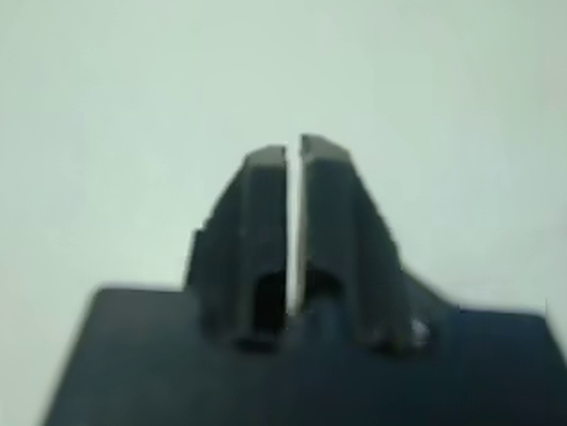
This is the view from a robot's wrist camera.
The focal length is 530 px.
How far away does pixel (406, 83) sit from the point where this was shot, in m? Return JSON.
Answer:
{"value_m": 0.259}
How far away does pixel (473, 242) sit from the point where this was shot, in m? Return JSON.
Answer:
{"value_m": 0.187}
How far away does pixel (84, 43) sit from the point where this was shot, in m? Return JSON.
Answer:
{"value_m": 0.291}
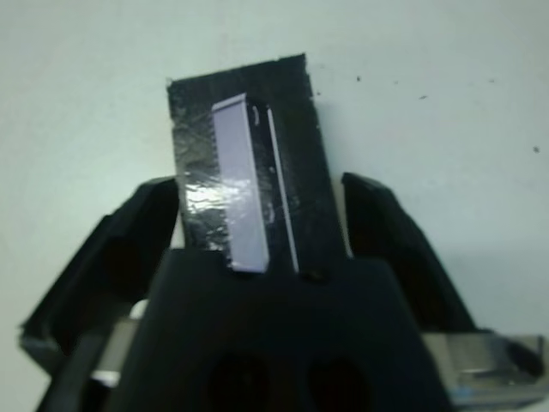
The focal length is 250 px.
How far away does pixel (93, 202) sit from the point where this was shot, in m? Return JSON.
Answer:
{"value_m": 0.116}
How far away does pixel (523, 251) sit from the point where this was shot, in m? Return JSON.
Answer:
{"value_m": 0.106}
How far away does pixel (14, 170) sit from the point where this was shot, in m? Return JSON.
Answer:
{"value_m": 0.120}
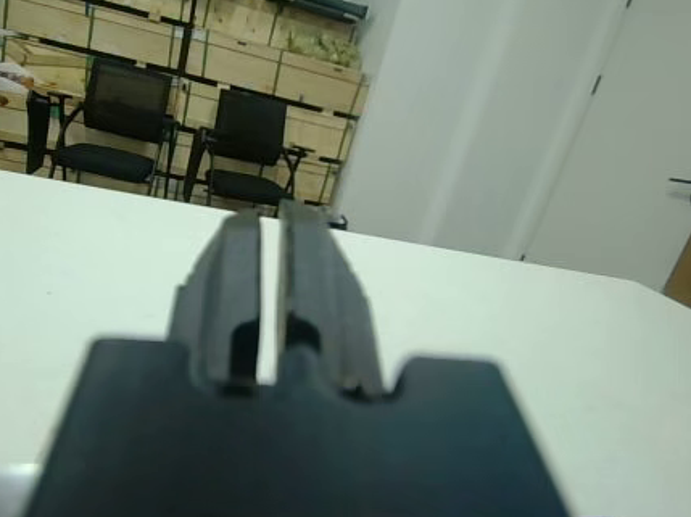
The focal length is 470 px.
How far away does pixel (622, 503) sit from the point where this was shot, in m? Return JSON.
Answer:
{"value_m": 0.314}
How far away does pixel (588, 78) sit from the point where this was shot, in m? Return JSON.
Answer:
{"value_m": 2.725}
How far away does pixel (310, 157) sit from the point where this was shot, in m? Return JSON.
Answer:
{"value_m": 2.926}
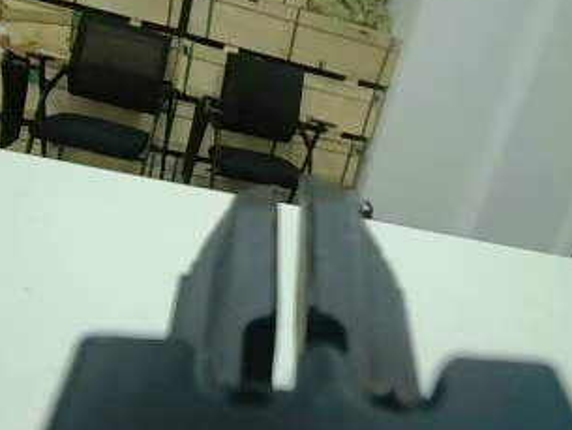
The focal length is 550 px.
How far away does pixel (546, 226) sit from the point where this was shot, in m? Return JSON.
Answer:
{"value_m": 2.759}
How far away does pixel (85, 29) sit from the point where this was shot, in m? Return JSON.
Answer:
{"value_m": 2.568}
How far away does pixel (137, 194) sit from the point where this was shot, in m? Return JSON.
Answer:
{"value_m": 0.603}
